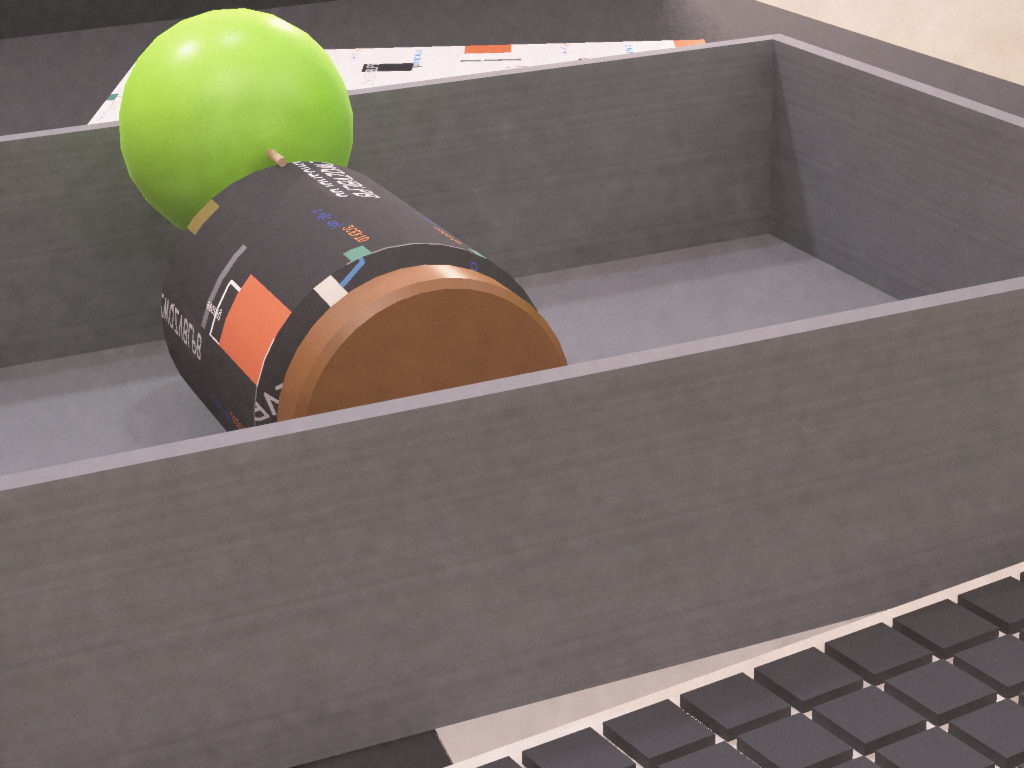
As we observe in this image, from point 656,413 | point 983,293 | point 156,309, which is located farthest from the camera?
point 156,309

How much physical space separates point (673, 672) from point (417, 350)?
0.095 metres

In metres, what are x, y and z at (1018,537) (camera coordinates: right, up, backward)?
(0.123, -0.037, -0.484)

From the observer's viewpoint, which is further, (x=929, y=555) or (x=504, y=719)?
(x=929, y=555)

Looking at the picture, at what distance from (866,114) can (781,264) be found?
2.58 inches

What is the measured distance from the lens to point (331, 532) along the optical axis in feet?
1.323

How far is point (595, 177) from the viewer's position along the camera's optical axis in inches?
27.36

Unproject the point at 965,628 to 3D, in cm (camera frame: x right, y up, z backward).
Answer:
(9.8, -5.3, -43.1)

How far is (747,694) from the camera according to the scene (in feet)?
1.338

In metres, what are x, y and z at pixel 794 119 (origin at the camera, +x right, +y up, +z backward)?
(0.099, 0.093, -0.703)

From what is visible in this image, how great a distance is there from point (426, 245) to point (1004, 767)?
0.185m

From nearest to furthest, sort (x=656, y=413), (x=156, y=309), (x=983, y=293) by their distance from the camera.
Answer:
(x=656, y=413) → (x=983, y=293) → (x=156, y=309)

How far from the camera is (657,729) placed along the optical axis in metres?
0.396

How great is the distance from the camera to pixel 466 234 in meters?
0.681

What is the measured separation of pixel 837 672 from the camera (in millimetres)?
415

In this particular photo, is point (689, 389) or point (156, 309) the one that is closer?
point (689, 389)

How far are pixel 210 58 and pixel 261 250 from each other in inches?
2.98

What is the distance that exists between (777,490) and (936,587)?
5.8 cm

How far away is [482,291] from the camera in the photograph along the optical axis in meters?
0.469

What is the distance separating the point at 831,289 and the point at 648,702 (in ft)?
0.959

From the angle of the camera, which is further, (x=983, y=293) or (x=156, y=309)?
(x=156, y=309)

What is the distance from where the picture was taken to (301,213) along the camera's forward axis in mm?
510

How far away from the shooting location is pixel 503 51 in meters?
1.040
